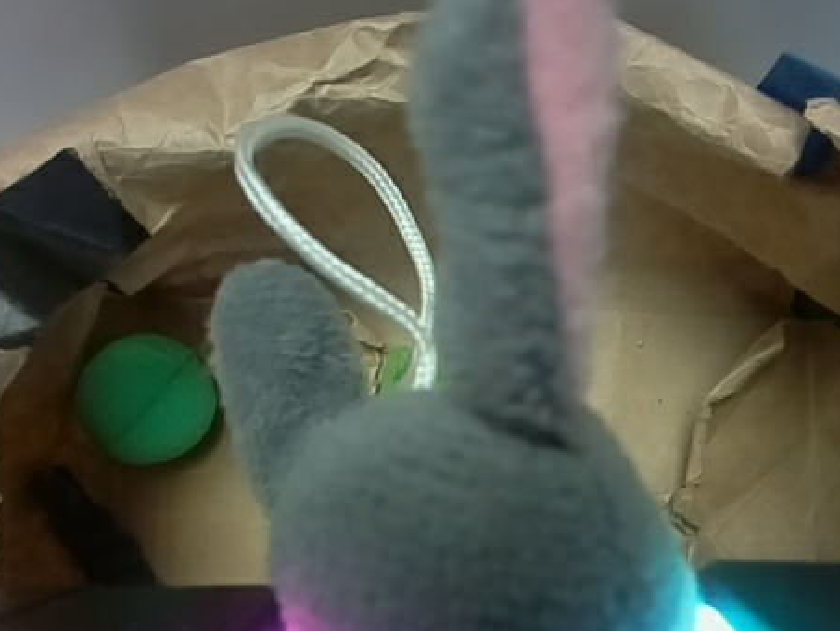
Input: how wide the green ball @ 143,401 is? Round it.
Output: approx. 4 cm
